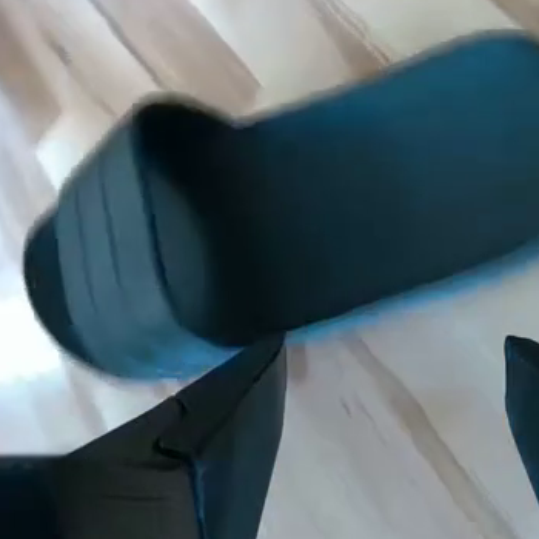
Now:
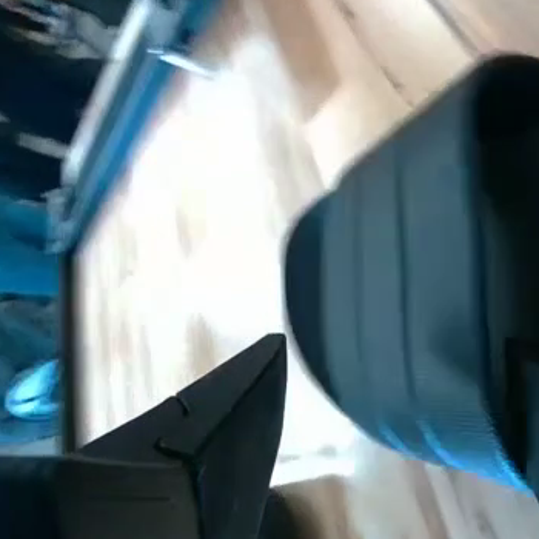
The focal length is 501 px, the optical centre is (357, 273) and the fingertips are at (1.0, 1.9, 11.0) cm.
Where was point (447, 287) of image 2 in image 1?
[139, 255]
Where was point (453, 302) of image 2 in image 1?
[143, 264]
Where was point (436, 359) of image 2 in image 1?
[146, 290]
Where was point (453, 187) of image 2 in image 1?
[135, 192]
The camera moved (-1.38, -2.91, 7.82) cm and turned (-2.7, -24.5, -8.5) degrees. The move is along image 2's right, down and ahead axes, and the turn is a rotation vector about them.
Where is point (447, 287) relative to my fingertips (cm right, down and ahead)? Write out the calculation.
In image 1: (139, 255)
Lens distortion: small
Corrected for the turn = (139, 255) rotated by (2.7, 24.5, 8.5) degrees = (371, 219)
Disparity in x = 371 − 447 = -76 px
Pixels from centre = 371 − 357 = 14 px
Depth = (focal length × move right − pixels from centre × move ahead) ÷ disparity = (501 × (-1.38) − 14 × 7.82) ÷ (-76) = (-691.38 − 109.48) ÷ (-76) = -800.86 ÷ (-76) = 10.5 cm
Right of the camera = (x − centre x) × depth ÷ focal length = (447 − 357) × 10.5 ÷ 501 = 1.9 cm
Down from the camera = (y − centre y) × depth ÷ focal length = (287 − 273) × 10.5 ÷ 501 = 0.3 cm
From the fingertips = (right, down, depth) − fingertips = (1.9, 0.3, 10.5) − (1.0, 1.9, 11.0) = (0.9, -1.6, -0.5) cm
Between the fingers? maybe
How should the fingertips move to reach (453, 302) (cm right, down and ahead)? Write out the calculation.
In image 1: (143, 264)
Lens distortion: small
Corrected for the turn = (143, 264) rotated by (2.7, 24.5, 8.5) degrees = (373, 228)
Disparity in x = 373 − 453 = -80 px
Pixels from centre = 373 − 357 = 16 px
Depth = (focal length × move right − pixels from centre × move ahead) ÷ disparity = (501 × (-1.38) − 16 × 7.82) ÷ (-80) = (-691.38 − 125.12) ÷ (-80) = -816.5 ÷ (-80) = 10.2 cm
Right of the camera = (x − centre x) × depth ÷ focal length = (453 − 357) × 10.2 ÷ 501 = 2.0 cm
Down from the camera = (y − centre y) × depth ÷ focal length = (302 − 273) × 10.2 ÷ 501 = 0.6 cm
From the fingertips = (right, down, depth) − fingertips = (2.0, 0.6, 10.2) − (1.0, 1.9, 11.0) = (1.0, -1.3, -0.8) cm
Between the fingers? maybe
